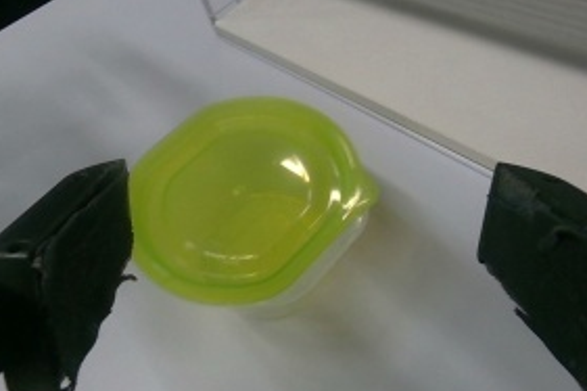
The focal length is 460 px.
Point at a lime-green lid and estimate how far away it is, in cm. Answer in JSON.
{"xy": [253, 199], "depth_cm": 20.1}
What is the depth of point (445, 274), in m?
0.213
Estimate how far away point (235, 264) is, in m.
0.179
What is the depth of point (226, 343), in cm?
21.9
